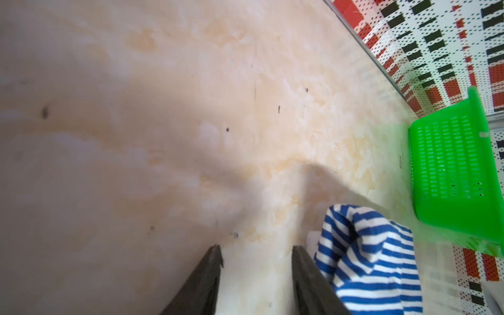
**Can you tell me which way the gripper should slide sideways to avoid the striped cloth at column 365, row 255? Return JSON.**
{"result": "left"}

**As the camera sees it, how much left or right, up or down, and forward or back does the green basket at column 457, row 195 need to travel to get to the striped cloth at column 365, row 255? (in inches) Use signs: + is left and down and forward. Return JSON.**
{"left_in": 9.4, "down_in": 0.2, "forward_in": -6.0}

